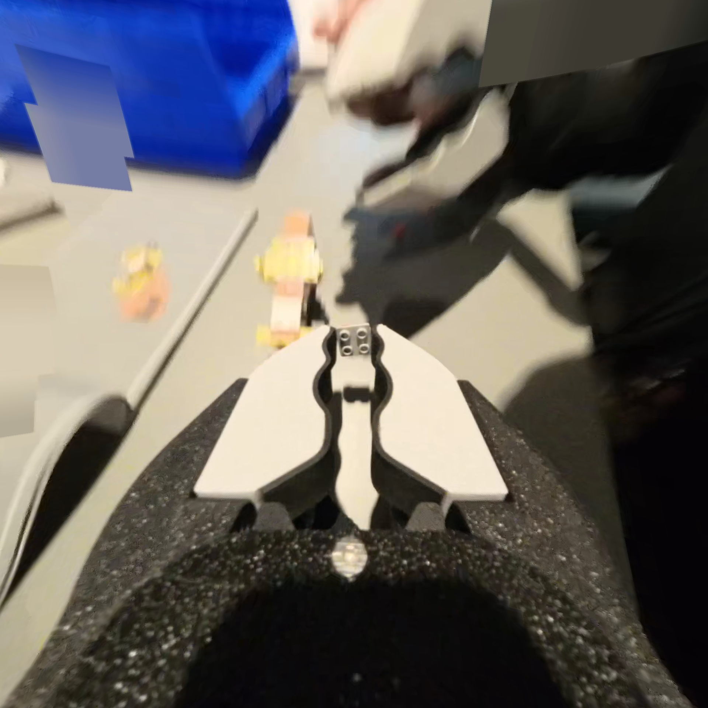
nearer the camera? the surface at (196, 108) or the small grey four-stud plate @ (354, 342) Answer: the small grey four-stud plate @ (354, 342)
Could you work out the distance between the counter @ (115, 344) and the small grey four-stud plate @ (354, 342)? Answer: 157 millimeters
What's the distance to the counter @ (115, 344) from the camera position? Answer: 187 millimeters
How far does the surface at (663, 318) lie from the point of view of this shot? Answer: 174 millimeters
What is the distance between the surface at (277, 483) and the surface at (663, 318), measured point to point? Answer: 231 millimeters
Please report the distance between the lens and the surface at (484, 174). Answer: 152 millimeters
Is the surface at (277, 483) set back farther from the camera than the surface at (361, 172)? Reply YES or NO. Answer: NO
